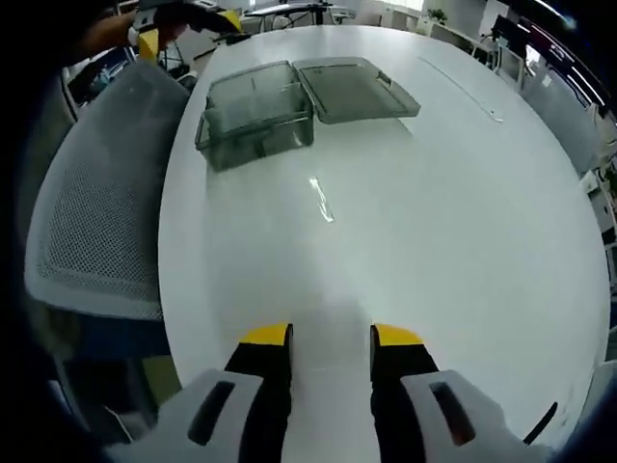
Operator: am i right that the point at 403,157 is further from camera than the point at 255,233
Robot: Yep
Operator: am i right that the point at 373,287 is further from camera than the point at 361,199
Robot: Nope
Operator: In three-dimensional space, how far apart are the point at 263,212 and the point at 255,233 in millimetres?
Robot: ~21 millimetres
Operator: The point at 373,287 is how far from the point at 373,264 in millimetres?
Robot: ~18 millimetres
